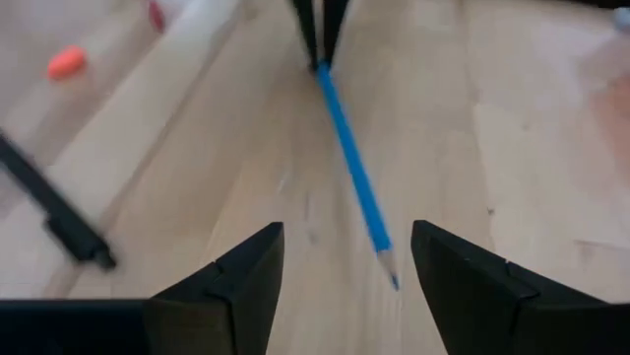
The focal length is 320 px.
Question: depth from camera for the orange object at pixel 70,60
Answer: 204 mm.

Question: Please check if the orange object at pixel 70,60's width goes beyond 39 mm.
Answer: No.

